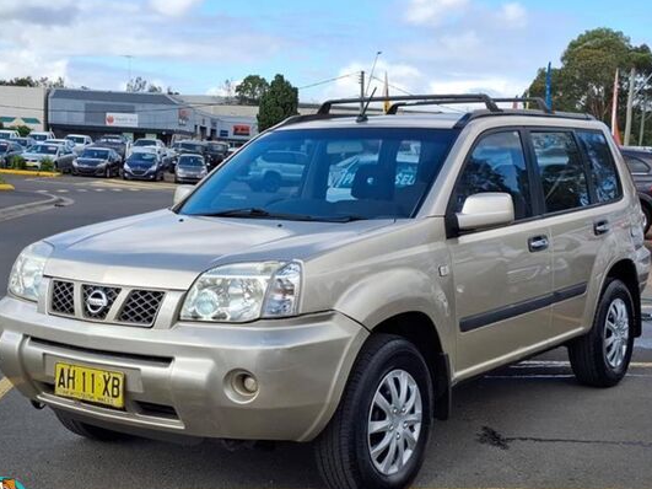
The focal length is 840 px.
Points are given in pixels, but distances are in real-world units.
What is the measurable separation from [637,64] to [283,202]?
7704cm

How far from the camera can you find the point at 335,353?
3.55m

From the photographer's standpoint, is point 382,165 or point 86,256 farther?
point 382,165

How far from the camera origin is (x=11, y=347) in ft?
12.8

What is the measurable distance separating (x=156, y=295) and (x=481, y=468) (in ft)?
6.50

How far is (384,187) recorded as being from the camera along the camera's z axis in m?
4.62

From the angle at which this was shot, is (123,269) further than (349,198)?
No

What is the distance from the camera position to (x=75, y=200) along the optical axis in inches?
944

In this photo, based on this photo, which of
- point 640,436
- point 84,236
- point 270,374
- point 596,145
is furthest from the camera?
point 596,145

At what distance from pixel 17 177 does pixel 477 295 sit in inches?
1360

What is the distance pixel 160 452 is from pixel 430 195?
2000 mm

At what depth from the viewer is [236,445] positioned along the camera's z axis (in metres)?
3.65

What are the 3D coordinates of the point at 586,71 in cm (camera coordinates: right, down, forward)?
(2176, -1443, 7116)

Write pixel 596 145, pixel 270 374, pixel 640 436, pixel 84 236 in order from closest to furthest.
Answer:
pixel 270 374 < pixel 84 236 < pixel 640 436 < pixel 596 145

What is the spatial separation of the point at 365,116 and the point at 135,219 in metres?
1.54

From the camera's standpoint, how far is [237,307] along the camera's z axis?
3510mm

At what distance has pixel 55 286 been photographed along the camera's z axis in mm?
3869

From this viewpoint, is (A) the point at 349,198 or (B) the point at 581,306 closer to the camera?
(A) the point at 349,198

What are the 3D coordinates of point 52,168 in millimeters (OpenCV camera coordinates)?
(-13055, -3601, 40008)

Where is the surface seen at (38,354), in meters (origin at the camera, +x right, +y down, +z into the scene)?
(-1.30, 0.50, 3.79)

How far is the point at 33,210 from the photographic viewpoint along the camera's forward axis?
65.4 ft

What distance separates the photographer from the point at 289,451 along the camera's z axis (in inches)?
180

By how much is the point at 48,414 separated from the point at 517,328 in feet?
9.45
